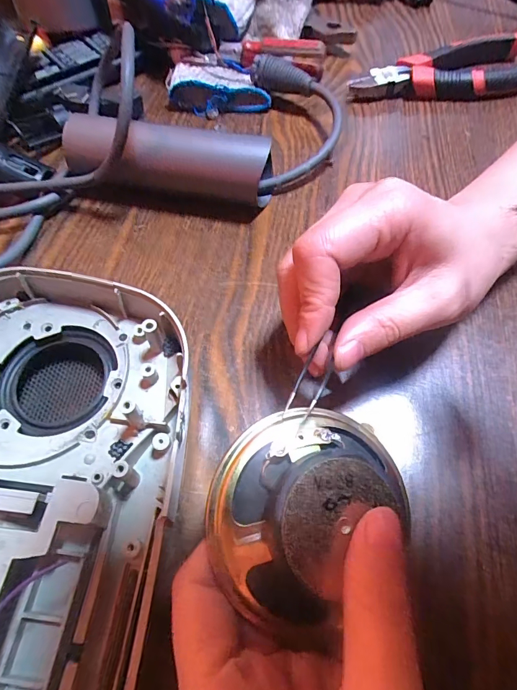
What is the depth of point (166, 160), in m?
0.23
